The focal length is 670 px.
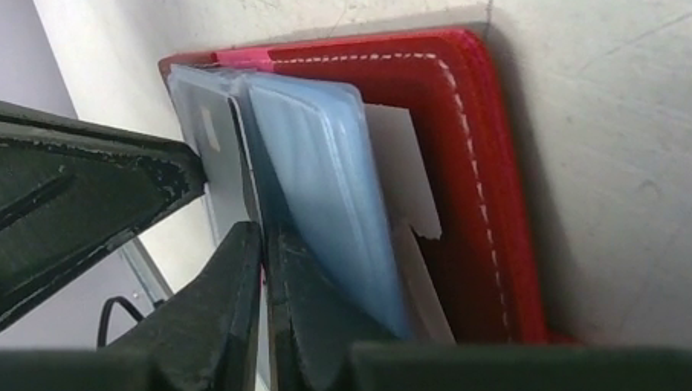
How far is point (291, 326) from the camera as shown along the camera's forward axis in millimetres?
88

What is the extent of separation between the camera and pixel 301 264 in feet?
0.375

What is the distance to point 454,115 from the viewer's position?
0.085 meters

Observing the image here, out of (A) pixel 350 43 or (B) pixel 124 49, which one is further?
(B) pixel 124 49

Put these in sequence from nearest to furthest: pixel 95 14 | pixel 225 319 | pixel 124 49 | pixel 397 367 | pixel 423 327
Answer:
pixel 397 367
pixel 225 319
pixel 423 327
pixel 124 49
pixel 95 14

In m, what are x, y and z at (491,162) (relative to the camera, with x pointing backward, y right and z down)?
(-0.083, 0.017, -0.004)

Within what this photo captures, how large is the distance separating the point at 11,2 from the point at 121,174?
486 millimetres

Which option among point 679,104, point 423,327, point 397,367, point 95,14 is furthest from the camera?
point 95,14

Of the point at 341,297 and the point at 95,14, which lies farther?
the point at 95,14

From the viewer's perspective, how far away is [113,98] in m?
0.351

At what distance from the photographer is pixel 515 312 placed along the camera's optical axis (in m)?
0.091

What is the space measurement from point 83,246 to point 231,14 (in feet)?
0.271

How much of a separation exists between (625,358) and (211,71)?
139 mm

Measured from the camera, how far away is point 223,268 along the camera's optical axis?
0.362 feet

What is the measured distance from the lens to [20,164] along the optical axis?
0.171 metres

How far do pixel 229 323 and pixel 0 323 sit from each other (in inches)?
4.60

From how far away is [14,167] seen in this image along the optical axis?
17.1cm

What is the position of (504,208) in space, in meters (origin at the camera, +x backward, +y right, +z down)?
(-0.085, 0.019, 0.001)

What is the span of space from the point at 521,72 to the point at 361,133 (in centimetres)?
3.1

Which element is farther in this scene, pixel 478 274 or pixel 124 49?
pixel 124 49

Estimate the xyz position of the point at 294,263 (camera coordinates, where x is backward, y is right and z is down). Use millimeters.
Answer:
(-114, -9, 11)

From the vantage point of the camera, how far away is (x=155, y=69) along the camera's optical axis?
9.38 inches

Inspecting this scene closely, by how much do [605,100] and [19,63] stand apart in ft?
2.071
